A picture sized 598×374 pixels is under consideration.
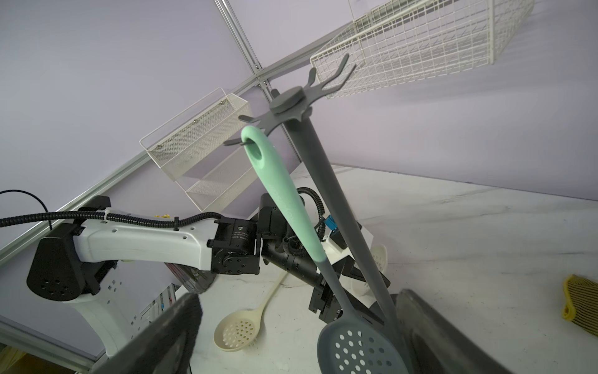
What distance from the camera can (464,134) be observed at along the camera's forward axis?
1.493 ft

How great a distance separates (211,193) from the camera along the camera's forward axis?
2.551 feet

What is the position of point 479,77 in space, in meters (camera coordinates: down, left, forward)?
(-0.178, -0.336, 0.381)

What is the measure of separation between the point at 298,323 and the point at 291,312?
3.0 centimetres

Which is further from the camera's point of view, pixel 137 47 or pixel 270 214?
pixel 137 47

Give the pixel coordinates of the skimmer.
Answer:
[284,201]

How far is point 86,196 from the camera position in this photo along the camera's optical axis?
0.604 metres

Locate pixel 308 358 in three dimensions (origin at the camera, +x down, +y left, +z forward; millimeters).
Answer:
(310, -24, 396)

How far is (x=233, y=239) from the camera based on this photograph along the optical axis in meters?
0.324

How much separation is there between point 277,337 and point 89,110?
29.58 inches

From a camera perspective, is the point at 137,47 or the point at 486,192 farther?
the point at 137,47

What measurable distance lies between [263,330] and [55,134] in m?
0.724

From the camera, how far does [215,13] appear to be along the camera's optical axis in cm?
72.7

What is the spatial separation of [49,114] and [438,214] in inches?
39.46

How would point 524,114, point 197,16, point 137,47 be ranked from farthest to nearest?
point 197,16
point 137,47
point 524,114

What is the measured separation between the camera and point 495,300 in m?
0.328

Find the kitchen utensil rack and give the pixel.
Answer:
(324, 167)

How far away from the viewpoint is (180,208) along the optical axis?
0.755m

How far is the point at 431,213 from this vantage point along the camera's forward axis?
1.591ft
